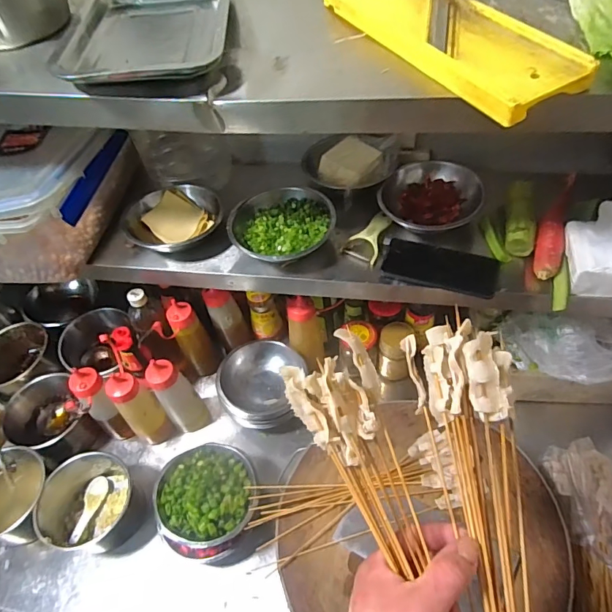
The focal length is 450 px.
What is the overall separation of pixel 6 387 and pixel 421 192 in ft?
2.833

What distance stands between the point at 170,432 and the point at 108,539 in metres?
0.212

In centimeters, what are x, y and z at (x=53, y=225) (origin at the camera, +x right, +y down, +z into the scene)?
(-40.2, -12.5, 72.8)

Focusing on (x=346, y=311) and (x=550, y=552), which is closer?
(x=550, y=552)

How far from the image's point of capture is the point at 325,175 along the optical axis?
795 millimetres

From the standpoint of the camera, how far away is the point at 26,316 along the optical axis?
3.233 feet

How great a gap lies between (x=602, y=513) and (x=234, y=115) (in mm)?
752

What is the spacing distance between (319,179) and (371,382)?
1.794 ft

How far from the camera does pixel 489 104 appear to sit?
0.416m

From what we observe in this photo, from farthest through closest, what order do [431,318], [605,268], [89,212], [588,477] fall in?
[431,318], [89,212], [588,477], [605,268]

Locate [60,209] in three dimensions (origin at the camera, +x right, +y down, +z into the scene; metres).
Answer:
(-0.356, -0.137, 0.667)

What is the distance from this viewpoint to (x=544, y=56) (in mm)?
434

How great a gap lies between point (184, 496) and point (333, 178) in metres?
0.581

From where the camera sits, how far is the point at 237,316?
90.9 centimetres

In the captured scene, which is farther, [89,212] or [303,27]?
[89,212]

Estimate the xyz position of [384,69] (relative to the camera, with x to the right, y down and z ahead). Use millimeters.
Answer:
(86, -253, 498)

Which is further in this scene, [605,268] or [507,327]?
[507,327]

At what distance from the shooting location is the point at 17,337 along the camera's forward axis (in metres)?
0.966

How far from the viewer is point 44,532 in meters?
0.711

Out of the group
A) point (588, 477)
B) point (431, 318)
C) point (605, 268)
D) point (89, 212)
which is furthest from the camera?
point (431, 318)

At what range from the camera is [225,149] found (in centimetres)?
89.1

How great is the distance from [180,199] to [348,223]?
11.86 inches

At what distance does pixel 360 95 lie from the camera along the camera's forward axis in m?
0.487
